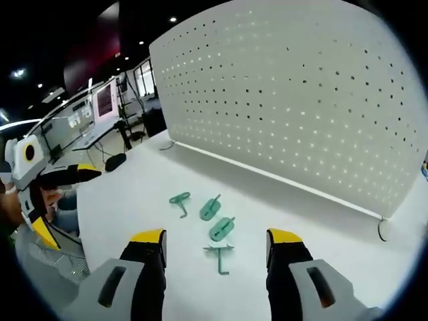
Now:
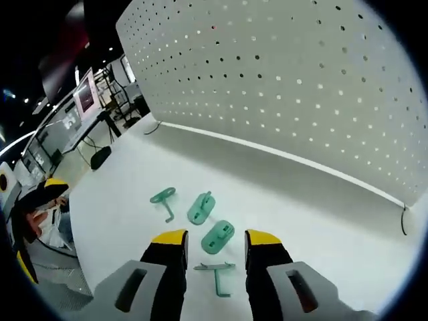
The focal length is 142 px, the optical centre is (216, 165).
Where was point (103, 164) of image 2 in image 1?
[118, 168]
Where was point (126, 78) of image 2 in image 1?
[136, 91]
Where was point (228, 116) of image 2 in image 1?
[235, 145]
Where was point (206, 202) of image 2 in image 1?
[213, 205]
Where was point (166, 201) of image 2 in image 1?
[182, 202]
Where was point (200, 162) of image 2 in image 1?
[209, 177]
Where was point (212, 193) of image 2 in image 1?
[219, 200]
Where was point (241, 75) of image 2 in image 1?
[248, 117]
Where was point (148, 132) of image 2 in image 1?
[163, 148]
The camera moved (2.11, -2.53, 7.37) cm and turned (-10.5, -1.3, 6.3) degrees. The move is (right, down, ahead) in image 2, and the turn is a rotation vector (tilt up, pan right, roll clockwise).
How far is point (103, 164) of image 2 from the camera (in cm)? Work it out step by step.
Match in image 1: (118, 168)
Lens distortion: too large to triangulate
Depth by eye ≈ 34.5 cm
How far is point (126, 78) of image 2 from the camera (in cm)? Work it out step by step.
Match in image 1: (136, 91)
Lens distortion: too large to triangulate
Depth by eye ≈ 406.2 cm
